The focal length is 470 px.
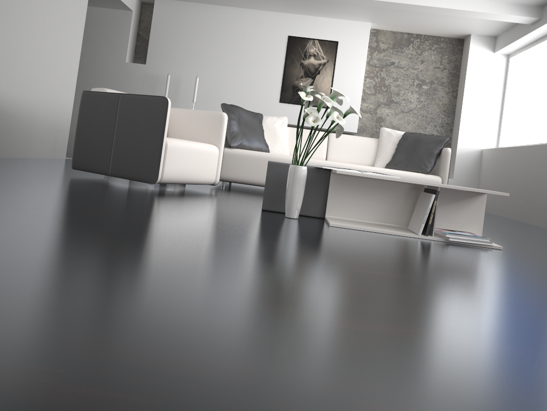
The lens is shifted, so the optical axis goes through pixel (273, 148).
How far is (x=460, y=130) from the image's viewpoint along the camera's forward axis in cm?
679

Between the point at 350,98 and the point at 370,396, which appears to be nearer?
the point at 370,396

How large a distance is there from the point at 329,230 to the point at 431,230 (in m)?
0.66

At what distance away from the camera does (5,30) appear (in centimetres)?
428

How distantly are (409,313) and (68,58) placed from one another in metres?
5.27

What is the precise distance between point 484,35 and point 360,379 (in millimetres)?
6976

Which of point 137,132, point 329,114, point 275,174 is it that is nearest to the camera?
point 329,114

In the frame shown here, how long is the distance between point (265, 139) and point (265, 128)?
0.18 meters

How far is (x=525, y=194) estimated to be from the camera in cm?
529

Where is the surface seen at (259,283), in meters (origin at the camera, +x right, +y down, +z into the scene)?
(-0.04, 0.36, 1.24)

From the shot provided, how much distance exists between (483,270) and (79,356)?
1.65 m

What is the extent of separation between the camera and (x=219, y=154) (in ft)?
12.6

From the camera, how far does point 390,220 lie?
2.91 metres

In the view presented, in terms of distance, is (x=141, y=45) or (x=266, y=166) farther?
(x=141, y=45)

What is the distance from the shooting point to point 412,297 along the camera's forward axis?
1.31m

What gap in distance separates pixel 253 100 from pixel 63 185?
4345 mm

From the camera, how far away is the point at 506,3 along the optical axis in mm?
5495

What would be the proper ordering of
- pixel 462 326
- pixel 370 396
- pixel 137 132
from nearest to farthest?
pixel 370 396 < pixel 462 326 < pixel 137 132

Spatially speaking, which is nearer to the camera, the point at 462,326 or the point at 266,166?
the point at 462,326

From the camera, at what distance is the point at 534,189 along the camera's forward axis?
512cm

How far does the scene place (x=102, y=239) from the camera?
4.99ft

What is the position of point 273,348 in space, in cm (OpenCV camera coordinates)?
(0, 35, 83)

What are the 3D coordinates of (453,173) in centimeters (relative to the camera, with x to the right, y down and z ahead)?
(260, 36, 679)
